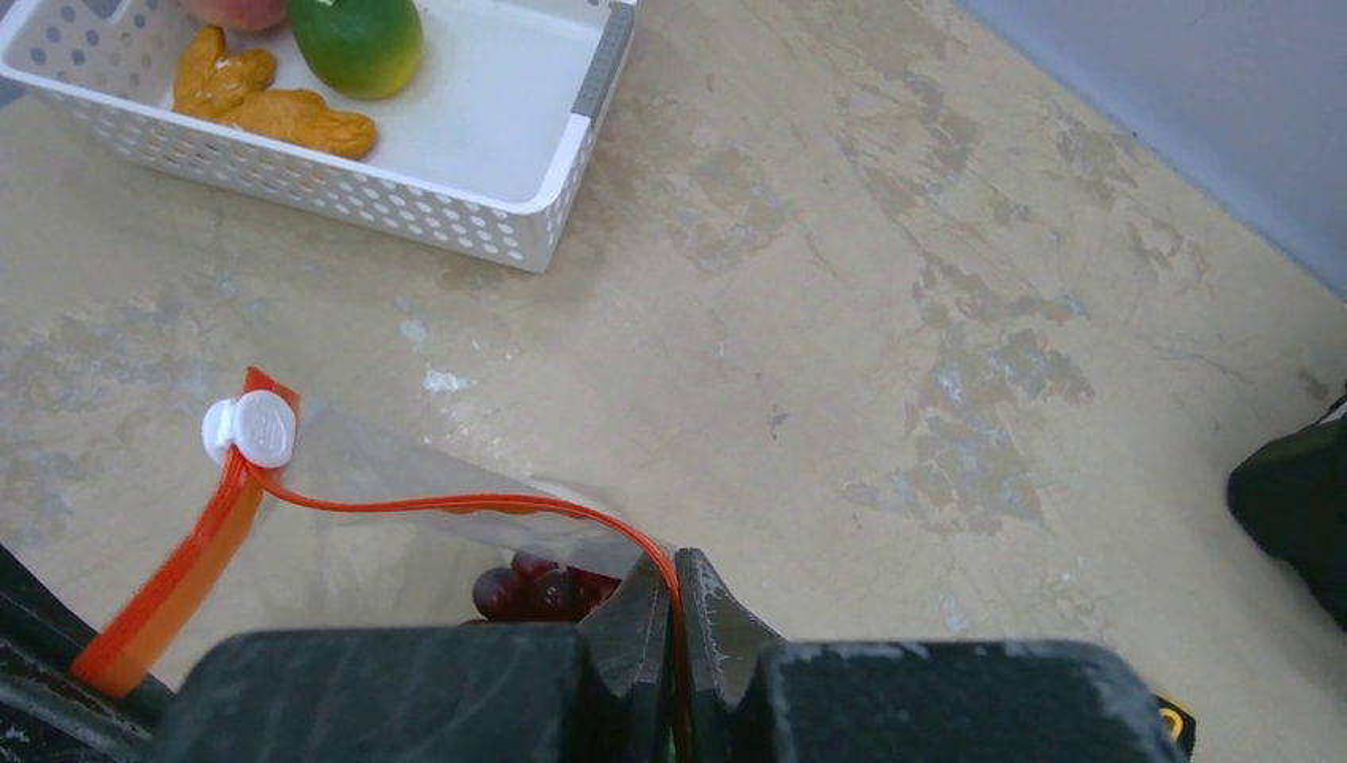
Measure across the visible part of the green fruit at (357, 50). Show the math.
Physical size ≈ 6.8 cm
Opposite edges: (301, 50), (421, 50)
Size in the image = 421 - 301 = 120 px
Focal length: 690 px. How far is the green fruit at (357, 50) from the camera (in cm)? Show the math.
Depth = focal length × physical size / size in the image = 690 × 6.8 / 120 = 39.1 cm
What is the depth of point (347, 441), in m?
0.38
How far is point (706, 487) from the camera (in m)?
0.38
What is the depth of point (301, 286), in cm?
40.1
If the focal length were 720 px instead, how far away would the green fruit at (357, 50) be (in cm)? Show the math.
Depth = focal length × physical size / size in the image = 720 × 6.8 / 120 = 40.8 cm
